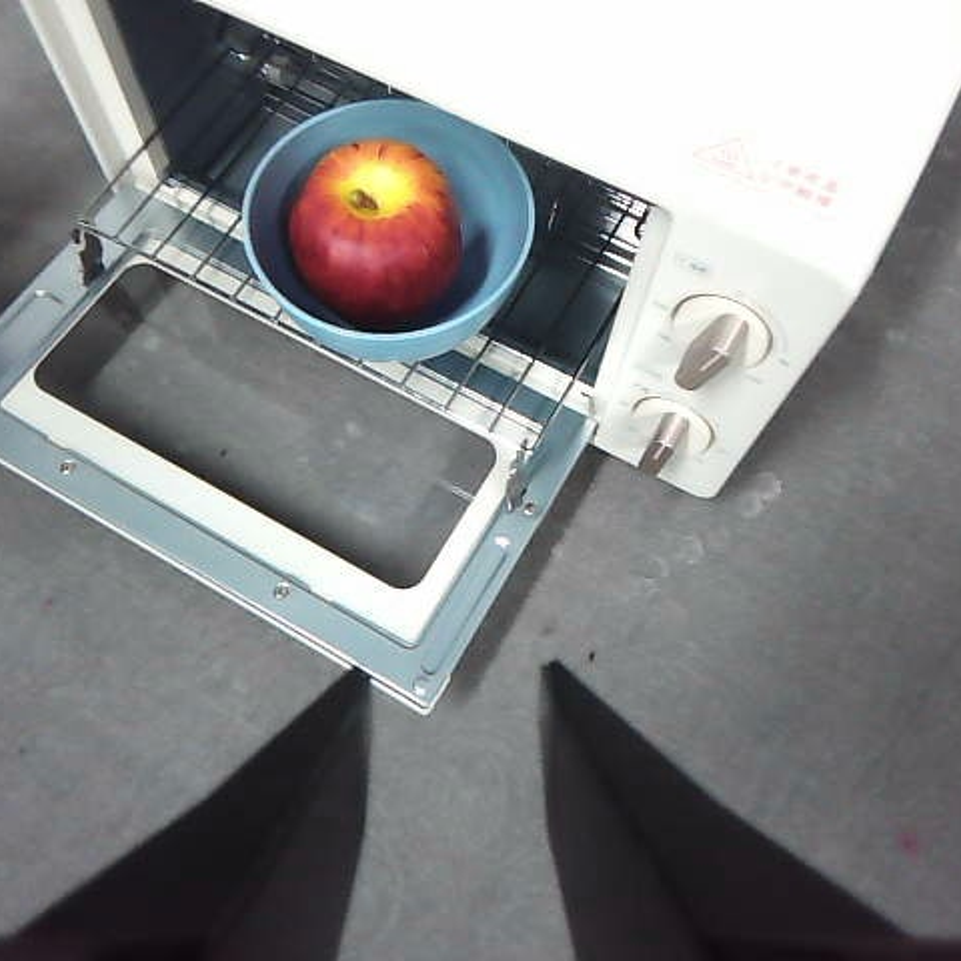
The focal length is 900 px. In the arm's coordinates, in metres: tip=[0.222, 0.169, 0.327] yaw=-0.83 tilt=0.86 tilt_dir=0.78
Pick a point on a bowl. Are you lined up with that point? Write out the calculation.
Bowl: pixel (487, 281)
Where the gripper would land if it went straight down: (476, 878)
Gap right in the picture ≈ 0.005 m
Gap up in the picture ≈ 0.227 m
Picture right, in the arm's axes = (cos(yaw), sin(yaw)) = (cos(-0.83), sin(-0.83)) = (0.675, -0.738)
Picture up, in the arm's axes = (-sin(yaw), cos(yaw)) = (0.738, 0.675)
Move = gap right · picture right + gap up · picture up = 0.005 · (0.675, -0.738) + 0.227 · (0.738, 0.675) = (0.171, 0.150) m
Target = tip + move = (0.222, 0.169) + (0.171, 0.150) = (0.393, 0.319) m
Length of the move = √(0.171² + 0.150²) = 0.227 m
Lined up (within 0.02 m)? 0.227 ≥ 0.02, so no
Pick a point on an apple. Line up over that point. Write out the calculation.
Apple: pixel (377, 231)
Where the gripper would land if it went straight down: (476, 878)
Gap right in the picture ≈ -0.038 m
Gap up in the picture ≈ 0.226 m
Picture right, in the arm's axes = (cos(yaw), sin(yaw)) = (cos(-0.83), sin(-0.83)) = (0.675, -0.738)
Picture up, in the arm's axes = (-sin(yaw), cos(yaw)) = (0.738, 0.675)
Move = gap right · picture right + gap up · picture up = -0.038 · (0.675, -0.738) + 0.226 · (0.738, 0.675) = (0.141, 0.181) m
Target = tip + move = (0.222, 0.169) + (0.141, 0.181) = (0.363, 0.350) m
Length of the move = √(0.141² + 0.181²) = 0.229 m
Lined up to begin with (within 0.02 m)? 0.229 ≥ 0.02, so no
